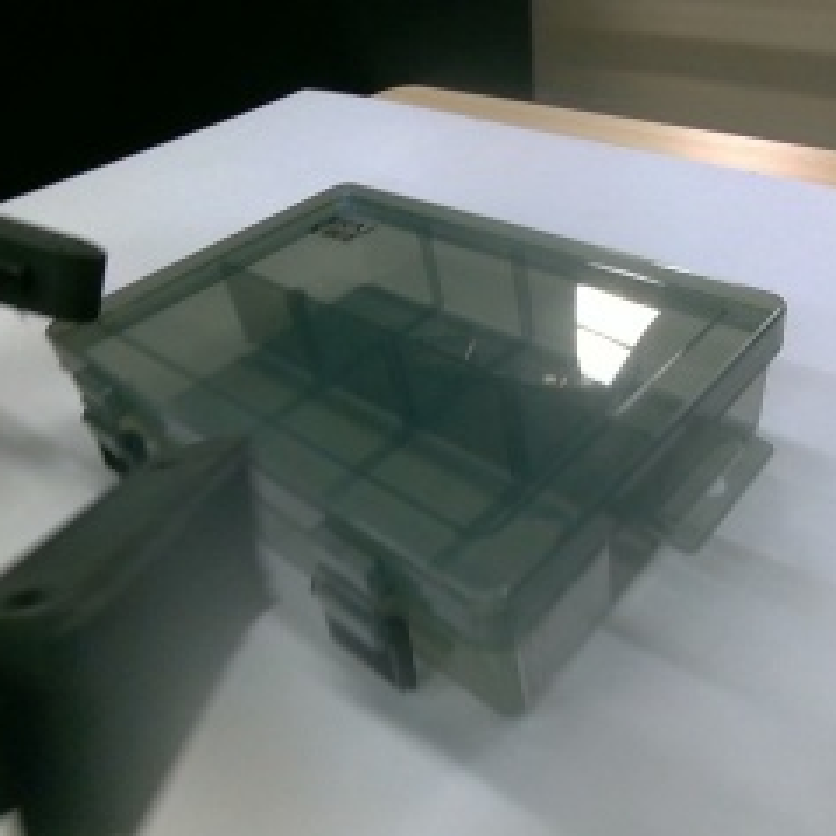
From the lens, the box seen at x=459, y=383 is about 226 mm away.
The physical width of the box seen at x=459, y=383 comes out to 214 mm.
